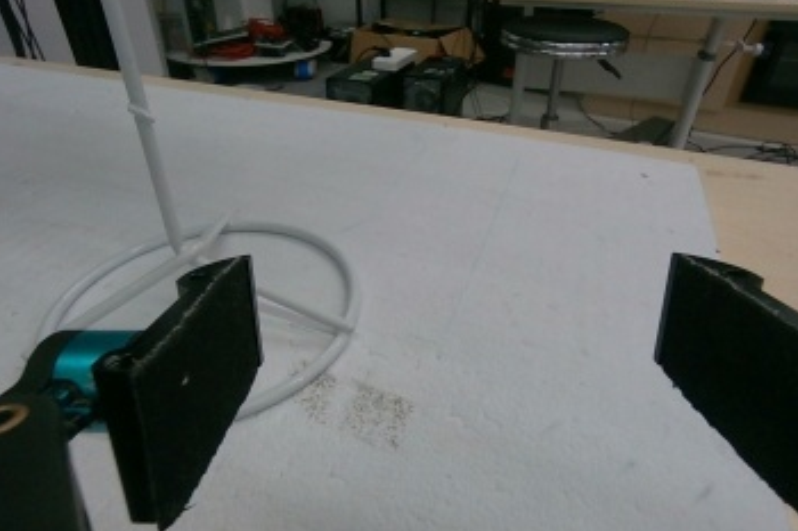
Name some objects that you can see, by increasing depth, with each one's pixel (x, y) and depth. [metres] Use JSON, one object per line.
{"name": "black round stool", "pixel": [559, 39], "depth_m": 1.142}
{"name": "black power supply box", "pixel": [359, 83], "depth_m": 1.534}
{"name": "black power supply box", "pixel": [434, 85], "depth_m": 1.642}
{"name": "cardboard box", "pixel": [427, 39], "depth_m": 2.384}

